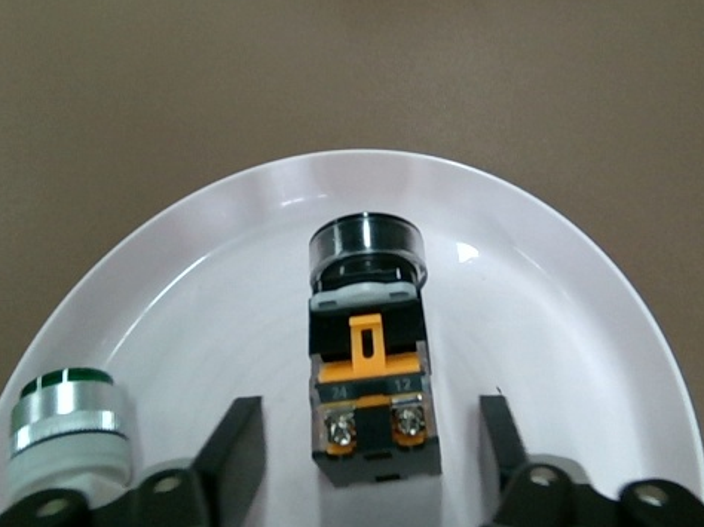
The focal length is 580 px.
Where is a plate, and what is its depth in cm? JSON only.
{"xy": [190, 313], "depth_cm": 18.6}
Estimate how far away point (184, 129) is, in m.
0.241
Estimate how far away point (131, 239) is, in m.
0.191
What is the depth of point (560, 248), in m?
0.183
